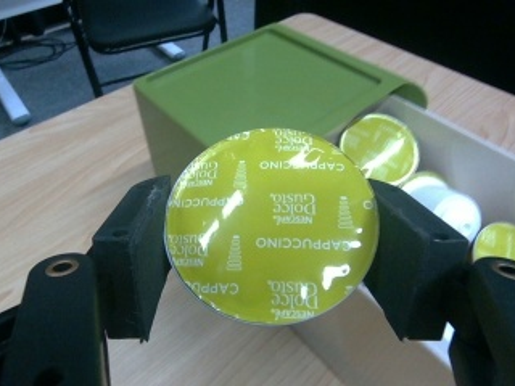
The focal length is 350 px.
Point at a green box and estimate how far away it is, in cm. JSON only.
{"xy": [274, 79], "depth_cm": 23.9}
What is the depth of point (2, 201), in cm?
33.5
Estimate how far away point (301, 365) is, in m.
0.235
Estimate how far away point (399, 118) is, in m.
0.238
